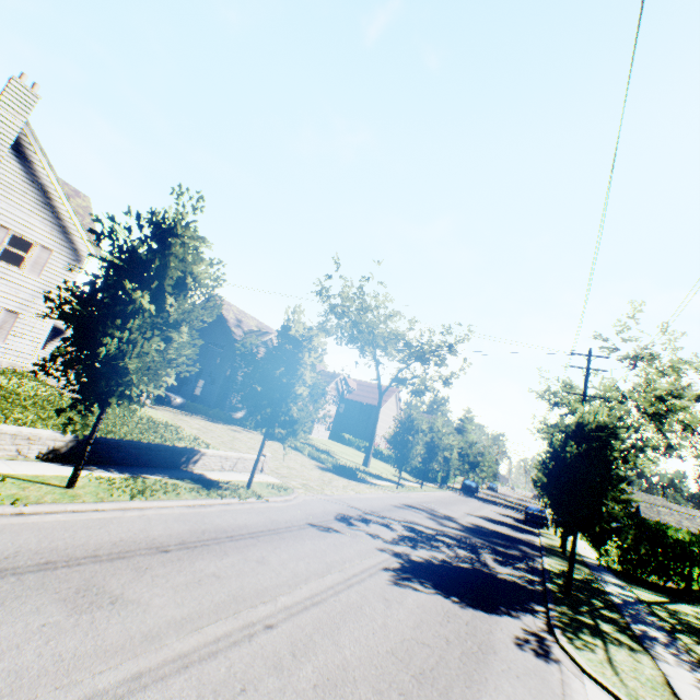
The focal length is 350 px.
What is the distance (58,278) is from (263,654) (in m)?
20.9

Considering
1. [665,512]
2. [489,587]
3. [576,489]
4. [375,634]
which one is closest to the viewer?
[375,634]

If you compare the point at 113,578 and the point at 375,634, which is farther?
the point at 375,634

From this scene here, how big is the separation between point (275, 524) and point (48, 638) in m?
6.63

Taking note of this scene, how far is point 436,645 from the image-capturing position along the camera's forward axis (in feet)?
19.9

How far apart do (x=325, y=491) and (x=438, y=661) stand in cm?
1218

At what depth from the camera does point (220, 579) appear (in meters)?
6.19

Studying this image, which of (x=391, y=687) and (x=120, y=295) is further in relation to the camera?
(x=120, y=295)

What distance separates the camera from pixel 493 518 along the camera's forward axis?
26.9 meters

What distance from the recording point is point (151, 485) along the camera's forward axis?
9.79 meters

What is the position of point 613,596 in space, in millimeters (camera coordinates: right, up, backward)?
(9794, -9183, -13031)

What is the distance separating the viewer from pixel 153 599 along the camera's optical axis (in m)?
5.07

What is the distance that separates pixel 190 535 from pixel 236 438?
16767 millimetres

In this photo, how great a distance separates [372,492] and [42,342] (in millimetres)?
19824

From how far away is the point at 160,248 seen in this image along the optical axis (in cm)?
866

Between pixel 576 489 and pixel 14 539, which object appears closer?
pixel 14 539

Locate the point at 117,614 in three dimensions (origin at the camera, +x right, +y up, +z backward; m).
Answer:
(-3.03, -3.45, -4.57)

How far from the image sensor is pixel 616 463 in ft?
35.6

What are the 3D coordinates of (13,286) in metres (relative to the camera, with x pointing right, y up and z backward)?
(-16.07, 3.06, -16.72)

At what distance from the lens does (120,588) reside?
16.7 feet

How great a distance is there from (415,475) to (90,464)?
135 ft

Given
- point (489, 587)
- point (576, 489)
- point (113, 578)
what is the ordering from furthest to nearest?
point (576, 489) → point (489, 587) → point (113, 578)

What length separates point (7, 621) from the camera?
393cm
